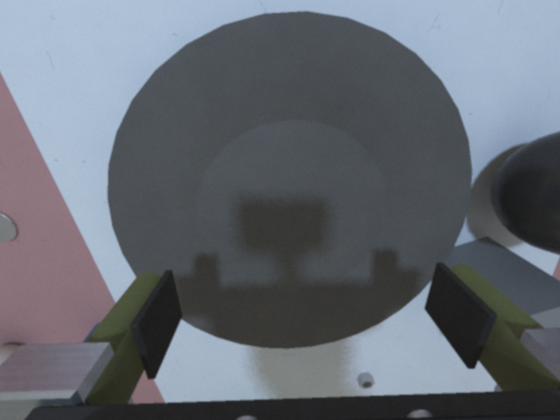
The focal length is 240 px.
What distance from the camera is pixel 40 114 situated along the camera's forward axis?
0.429 feet

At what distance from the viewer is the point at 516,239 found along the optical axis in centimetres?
17.9

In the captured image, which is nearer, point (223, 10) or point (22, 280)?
point (223, 10)

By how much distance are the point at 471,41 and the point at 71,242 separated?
26.8 centimetres

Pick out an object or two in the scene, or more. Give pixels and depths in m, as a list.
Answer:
- plate [290,179]: 0.148 m
- ball [550,192]: 0.112 m
- nut [366,381]: 0.228 m

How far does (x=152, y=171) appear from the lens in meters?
0.13

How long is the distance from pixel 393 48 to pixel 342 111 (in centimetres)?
3.5

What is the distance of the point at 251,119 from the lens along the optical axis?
13.1 cm

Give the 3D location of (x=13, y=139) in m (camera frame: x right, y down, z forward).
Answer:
(-0.151, -0.040, 0.138)

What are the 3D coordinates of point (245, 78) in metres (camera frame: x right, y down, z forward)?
(-0.017, -0.065, 0.118)

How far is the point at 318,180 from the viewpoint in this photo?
0.488 feet

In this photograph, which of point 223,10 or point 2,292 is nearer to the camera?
point 223,10

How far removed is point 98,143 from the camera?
13.8 cm

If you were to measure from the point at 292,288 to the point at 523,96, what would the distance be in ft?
0.61

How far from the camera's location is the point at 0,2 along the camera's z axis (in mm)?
111

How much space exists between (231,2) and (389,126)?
0.10 metres

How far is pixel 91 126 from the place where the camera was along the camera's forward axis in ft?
0.44
